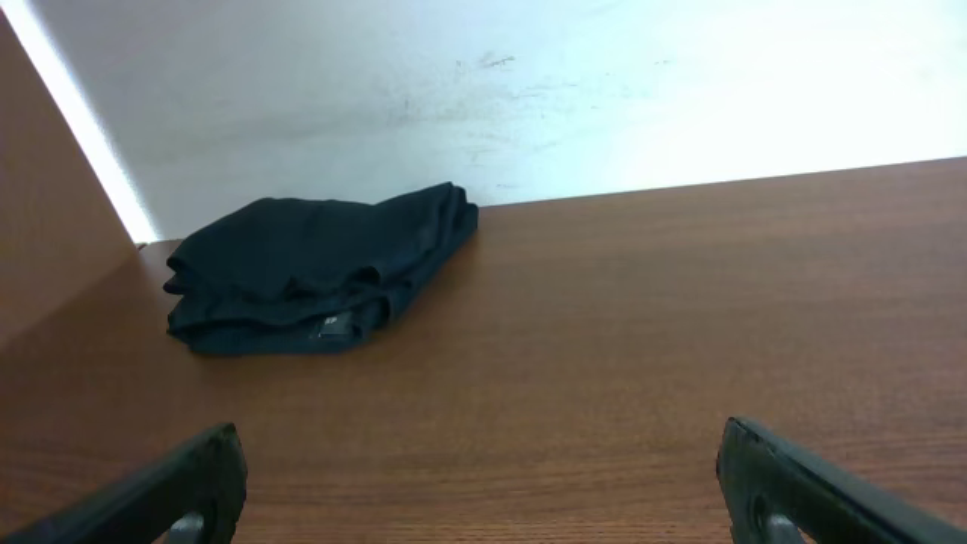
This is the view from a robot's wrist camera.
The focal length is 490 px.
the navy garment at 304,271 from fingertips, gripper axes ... 0.176 m to the left, then 0.135 m down, then 0.357 m forward
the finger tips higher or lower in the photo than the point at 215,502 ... higher
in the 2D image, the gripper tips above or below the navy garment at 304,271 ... below
